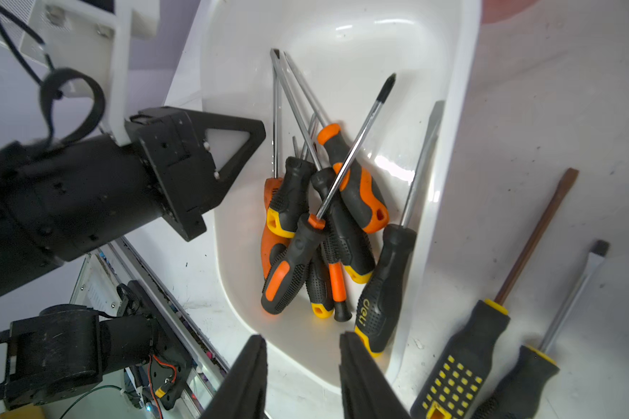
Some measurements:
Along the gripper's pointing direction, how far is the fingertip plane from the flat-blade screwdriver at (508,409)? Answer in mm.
Approx. 16 millimetres.
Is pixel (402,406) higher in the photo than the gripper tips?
No.
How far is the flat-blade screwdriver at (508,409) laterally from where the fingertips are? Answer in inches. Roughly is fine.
5 inches right.
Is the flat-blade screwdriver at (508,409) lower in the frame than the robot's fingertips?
Yes.
